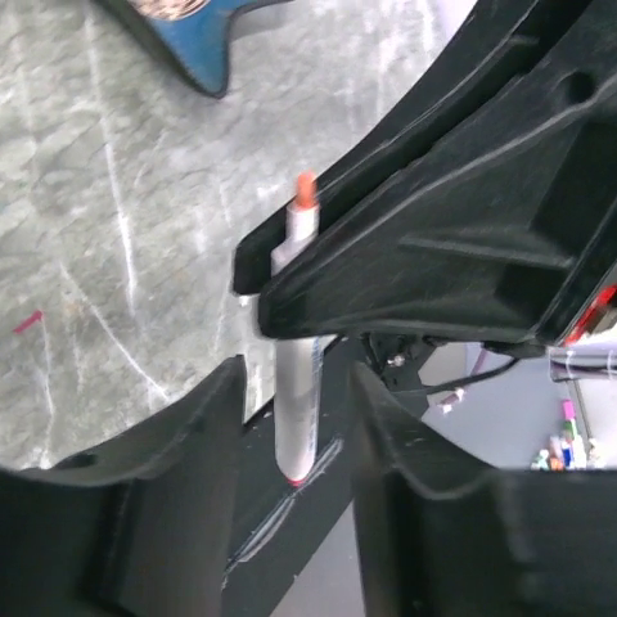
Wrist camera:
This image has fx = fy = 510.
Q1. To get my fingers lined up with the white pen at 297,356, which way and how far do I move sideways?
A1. Estimate: 1 mm right.

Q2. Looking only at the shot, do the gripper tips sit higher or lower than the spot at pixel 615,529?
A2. The gripper tips are higher in the shot.

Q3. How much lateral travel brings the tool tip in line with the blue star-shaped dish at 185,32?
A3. Roughly 79 mm left for the blue star-shaped dish at 185,32.

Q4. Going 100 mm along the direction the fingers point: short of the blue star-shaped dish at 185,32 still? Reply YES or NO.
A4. YES

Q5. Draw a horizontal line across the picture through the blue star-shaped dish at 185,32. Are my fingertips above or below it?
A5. In the picture, the fingertips are below the blue star-shaped dish at 185,32.

